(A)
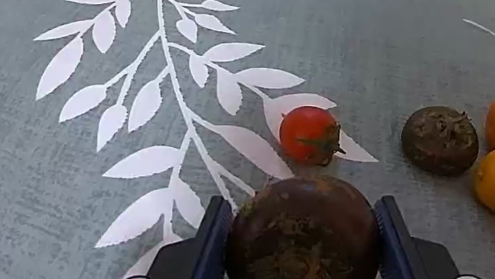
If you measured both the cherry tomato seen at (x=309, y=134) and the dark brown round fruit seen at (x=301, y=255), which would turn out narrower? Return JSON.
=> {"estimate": "cherry tomato"}
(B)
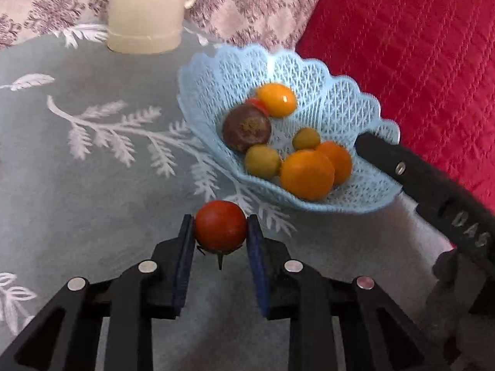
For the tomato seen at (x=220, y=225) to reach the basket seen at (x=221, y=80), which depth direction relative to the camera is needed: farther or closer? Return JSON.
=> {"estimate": "farther"}
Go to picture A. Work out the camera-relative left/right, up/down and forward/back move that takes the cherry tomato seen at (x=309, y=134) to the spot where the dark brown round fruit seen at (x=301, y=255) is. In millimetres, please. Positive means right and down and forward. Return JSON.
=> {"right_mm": -4, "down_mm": 23, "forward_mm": -87}
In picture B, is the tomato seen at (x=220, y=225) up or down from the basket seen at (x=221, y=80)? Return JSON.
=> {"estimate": "down"}
